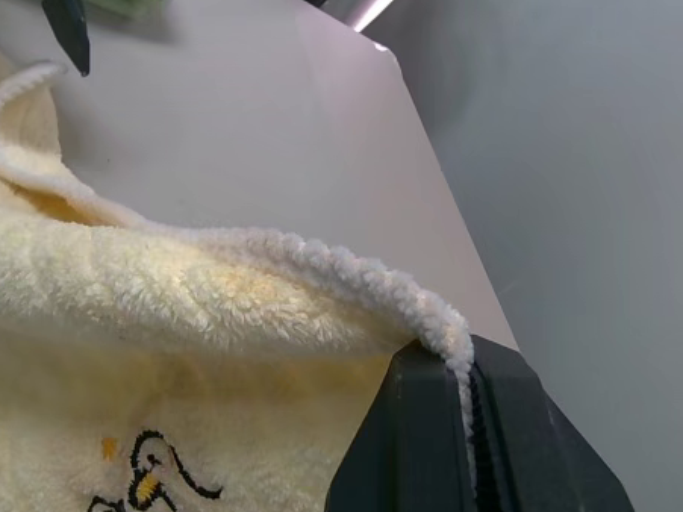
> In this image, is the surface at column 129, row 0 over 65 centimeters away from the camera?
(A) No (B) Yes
A
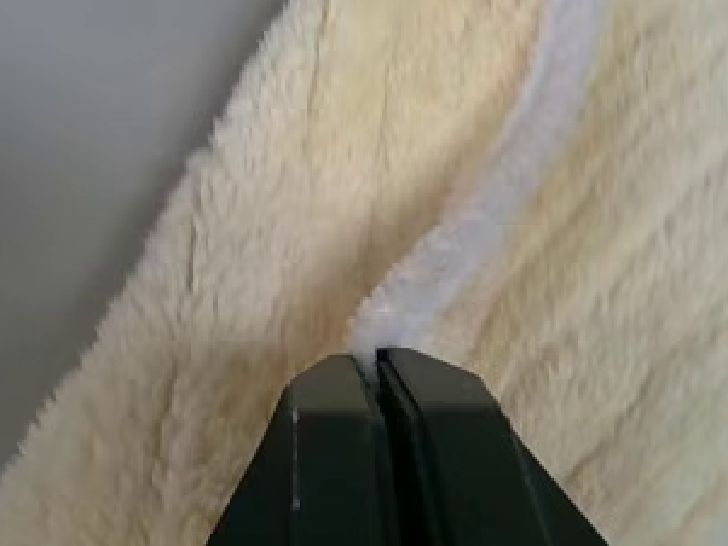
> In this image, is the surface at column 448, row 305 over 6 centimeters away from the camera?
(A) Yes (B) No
A
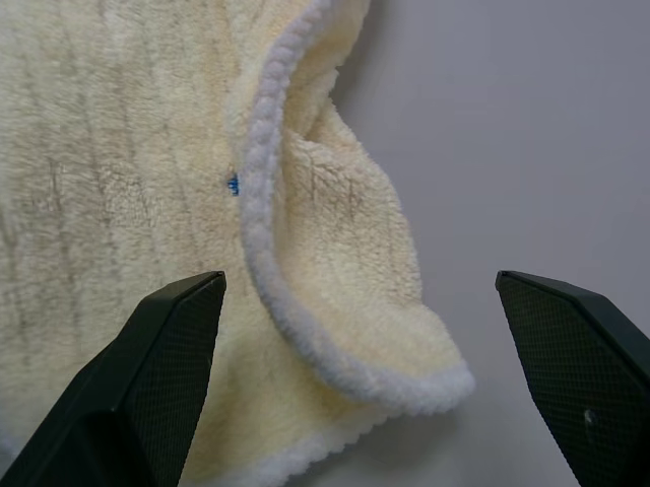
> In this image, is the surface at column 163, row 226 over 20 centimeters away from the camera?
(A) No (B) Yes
A
